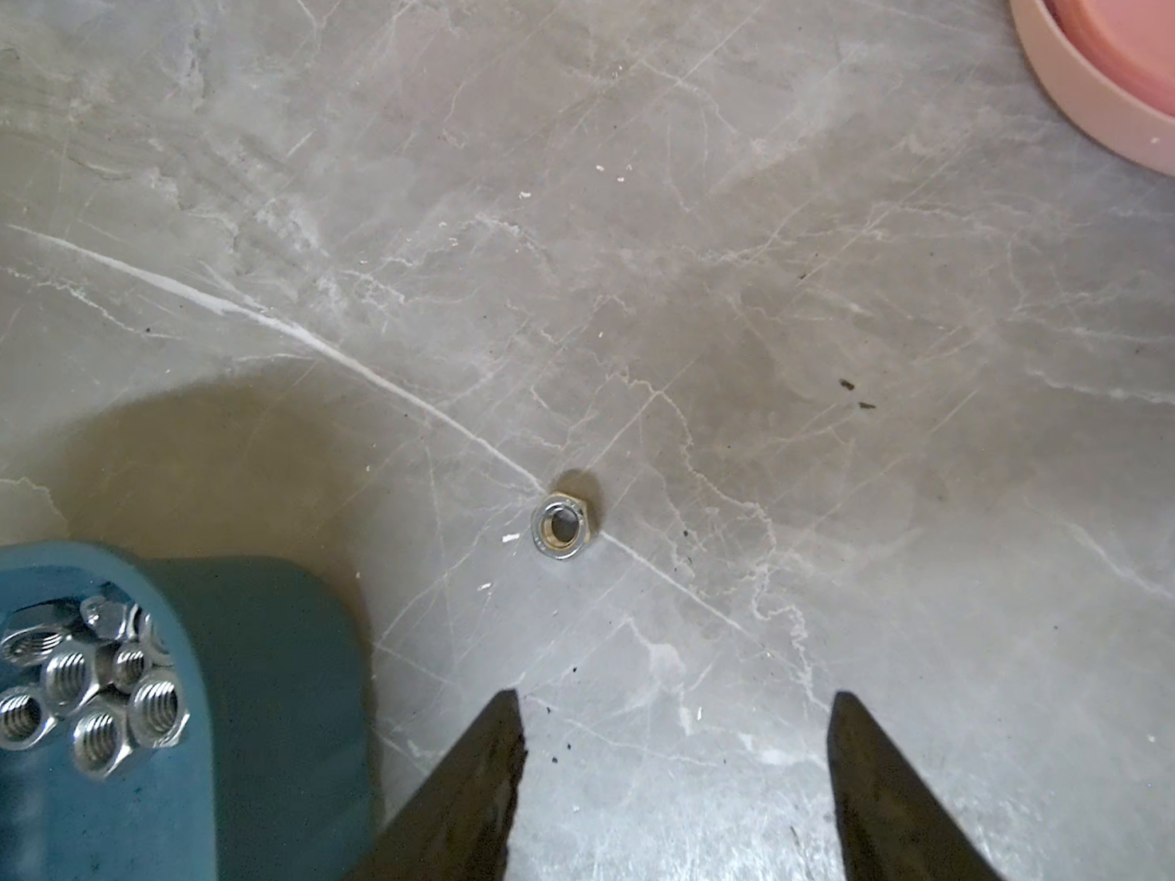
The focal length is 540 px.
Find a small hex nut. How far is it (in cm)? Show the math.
Position in the image: (77, 668)
Endpoints: (56, 648), (97, 694)
Apparent size = √((97 − 56)² + (694 − 648)²) = 62 px
Actual size ≈ 2.3 cm
Distance from the camera = focal length × actual size ÷ apparent size = 540 × 2.3 ÷ 62 = 20.0 cm
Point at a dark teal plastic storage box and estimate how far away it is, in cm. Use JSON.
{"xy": [247, 807], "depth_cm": 13.0}
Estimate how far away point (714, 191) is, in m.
0.189
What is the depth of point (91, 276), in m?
0.230
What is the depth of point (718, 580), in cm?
17.2
